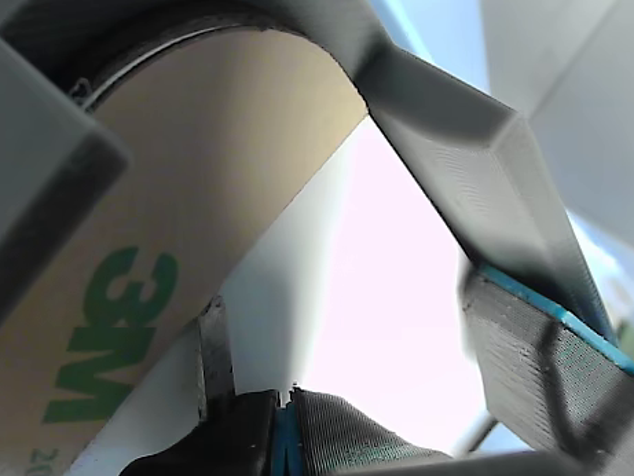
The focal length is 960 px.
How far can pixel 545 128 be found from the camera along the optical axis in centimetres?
32.2

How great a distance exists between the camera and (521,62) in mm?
305

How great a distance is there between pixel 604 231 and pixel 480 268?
0.169m

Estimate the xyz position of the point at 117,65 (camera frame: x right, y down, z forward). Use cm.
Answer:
(-1.9, -1.6, 8.6)

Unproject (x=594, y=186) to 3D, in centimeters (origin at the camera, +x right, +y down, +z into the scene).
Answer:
(9.3, -1.7, 30.7)

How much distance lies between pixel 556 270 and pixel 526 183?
0.024 m

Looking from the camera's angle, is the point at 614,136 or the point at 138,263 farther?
the point at 614,136

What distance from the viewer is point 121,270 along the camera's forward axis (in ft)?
0.316

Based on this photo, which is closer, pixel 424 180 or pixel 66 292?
pixel 66 292

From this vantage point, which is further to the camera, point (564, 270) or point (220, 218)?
point (564, 270)

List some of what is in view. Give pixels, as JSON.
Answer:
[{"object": "film", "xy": [125, 341]}]

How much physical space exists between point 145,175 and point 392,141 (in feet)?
0.125

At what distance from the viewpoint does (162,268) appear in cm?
10.1

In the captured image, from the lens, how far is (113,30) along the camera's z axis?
0.088 meters

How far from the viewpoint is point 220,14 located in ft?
0.302

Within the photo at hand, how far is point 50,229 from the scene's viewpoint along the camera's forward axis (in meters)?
0.069

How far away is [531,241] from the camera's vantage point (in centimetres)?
12.8

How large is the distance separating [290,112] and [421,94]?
1.9cm
